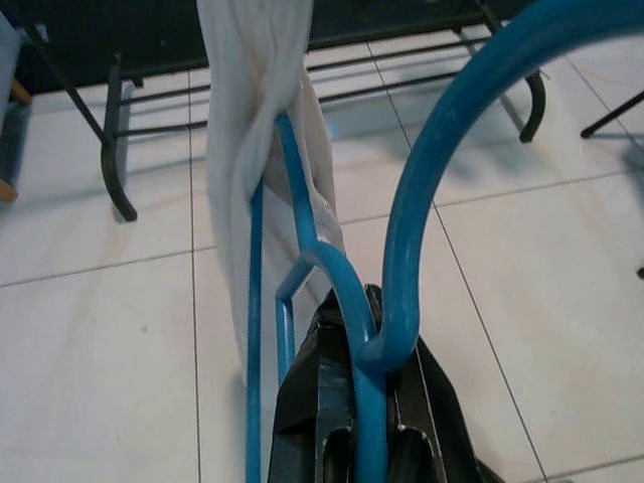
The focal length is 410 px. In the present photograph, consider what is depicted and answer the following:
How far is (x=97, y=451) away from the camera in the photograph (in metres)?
0.632

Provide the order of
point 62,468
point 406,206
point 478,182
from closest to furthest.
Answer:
point 406,206, point 62,468, point 478,182

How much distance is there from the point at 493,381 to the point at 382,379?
68.9 centimetres

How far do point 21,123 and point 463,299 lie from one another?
112.8 centimetres

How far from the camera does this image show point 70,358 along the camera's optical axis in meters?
0.705

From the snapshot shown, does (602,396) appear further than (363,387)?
Yes

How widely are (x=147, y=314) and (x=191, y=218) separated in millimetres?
212

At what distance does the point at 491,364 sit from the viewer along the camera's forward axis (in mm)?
681

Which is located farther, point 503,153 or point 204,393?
point 503,153

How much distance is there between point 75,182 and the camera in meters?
0.899

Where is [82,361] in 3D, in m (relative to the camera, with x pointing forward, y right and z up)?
(0.702, -0.422, -0.210)

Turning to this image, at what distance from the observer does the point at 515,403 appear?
64.8 cm

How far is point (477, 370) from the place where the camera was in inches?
26.71

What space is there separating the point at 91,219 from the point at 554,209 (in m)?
0.973

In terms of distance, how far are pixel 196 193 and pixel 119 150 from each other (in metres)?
0.242

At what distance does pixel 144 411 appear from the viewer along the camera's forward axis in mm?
662

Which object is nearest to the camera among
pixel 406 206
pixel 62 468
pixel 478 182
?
pixel 406 206

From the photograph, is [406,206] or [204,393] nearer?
[406,206]

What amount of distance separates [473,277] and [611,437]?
0.318 meters

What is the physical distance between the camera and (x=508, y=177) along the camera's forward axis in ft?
2.911

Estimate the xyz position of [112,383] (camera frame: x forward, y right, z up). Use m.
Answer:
(0.684, -0.359, -0.243)

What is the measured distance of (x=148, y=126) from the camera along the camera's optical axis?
3.170 feet

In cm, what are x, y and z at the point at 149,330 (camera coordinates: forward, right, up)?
(73.1, -31.6, -16.2)
